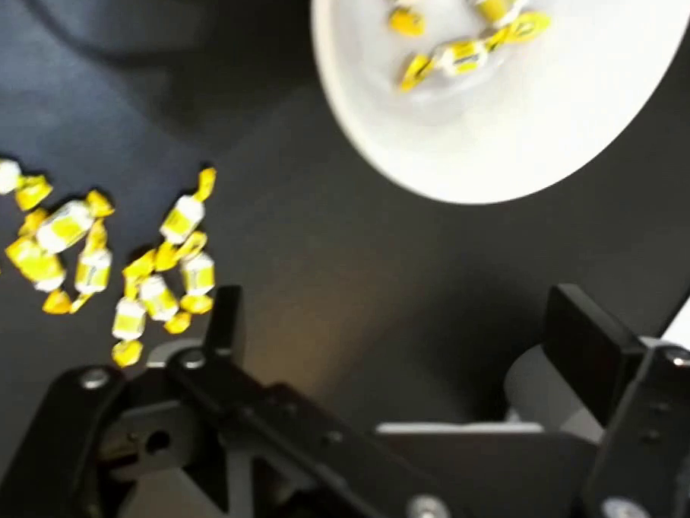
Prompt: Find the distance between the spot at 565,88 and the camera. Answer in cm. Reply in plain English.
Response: It's roughly 28.0 centimetres from the lens.

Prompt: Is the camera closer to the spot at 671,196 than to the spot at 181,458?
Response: No.

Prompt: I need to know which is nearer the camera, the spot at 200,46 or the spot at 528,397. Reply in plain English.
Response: Pretty sure it's the spot at 200,46.

